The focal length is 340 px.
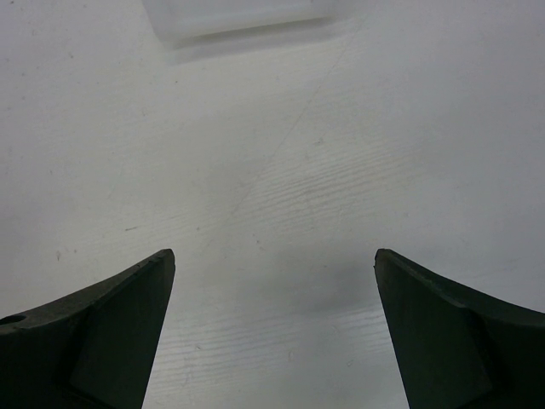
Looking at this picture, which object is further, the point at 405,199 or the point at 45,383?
the point at 405,199

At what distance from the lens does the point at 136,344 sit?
0.354ft

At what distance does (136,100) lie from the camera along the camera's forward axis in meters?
0.245

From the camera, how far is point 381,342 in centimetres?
21.3

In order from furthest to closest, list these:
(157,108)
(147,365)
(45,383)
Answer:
1. (157,108)
2. (147,365)
3. (45,383)

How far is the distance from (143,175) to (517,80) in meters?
0.259

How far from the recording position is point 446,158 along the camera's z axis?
21.5 centimetres

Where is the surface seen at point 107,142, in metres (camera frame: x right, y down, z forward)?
(-0.127, -0.050, 0.246)

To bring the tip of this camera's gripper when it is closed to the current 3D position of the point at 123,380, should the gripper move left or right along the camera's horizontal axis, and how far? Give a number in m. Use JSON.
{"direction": "left", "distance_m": 0.045}

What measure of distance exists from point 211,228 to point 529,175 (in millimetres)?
208

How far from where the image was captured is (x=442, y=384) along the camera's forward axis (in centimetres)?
8.9

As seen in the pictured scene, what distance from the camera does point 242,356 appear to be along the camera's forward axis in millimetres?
225

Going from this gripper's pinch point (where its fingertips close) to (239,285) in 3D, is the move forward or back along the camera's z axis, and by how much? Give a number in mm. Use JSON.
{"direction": "forward", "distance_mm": 78}

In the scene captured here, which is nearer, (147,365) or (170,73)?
(147,365)

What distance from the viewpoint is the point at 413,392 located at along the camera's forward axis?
0.108 metres

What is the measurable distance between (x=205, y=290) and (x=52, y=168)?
0.150 meters

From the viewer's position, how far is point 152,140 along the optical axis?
9.53 inches

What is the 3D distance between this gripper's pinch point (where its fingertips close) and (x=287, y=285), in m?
0.081

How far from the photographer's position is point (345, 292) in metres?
0.218

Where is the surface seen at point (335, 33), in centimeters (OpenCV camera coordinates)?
(3.8, -12.1, 22.9)

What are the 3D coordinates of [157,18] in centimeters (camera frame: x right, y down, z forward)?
(-7.8, -12.2, 21.2)

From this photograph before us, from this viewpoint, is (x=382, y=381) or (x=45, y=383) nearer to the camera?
(x=45, y=383)

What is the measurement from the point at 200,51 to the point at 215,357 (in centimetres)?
21.6

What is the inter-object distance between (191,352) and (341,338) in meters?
0.103

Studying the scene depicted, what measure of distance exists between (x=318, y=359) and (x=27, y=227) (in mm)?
231

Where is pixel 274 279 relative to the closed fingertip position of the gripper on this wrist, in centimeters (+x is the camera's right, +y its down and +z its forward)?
(-0.2, 2.8, 7.5)

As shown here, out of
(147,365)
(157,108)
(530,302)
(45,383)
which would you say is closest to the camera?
(45,383)
